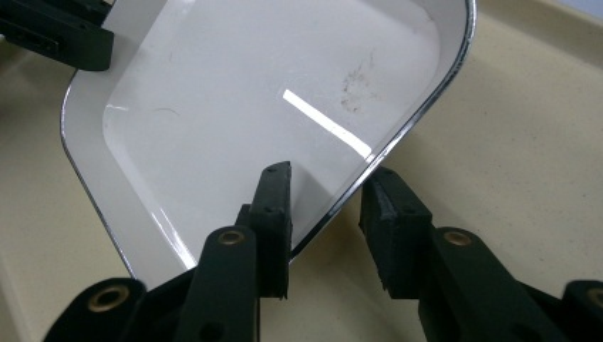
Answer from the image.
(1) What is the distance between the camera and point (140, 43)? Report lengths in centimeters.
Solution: Somewhere near 16.5 centimeters.
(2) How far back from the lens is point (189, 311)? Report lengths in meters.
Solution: I'd say 0.049 meters.
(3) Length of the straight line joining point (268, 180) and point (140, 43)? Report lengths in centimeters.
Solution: Approximately 12.8 centimeters.
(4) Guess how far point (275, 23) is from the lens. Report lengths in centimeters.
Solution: 13.8 centimeters from the camera.
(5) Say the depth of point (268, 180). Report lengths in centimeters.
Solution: That's 9.0 centimeters.
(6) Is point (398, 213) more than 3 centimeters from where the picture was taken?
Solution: yep
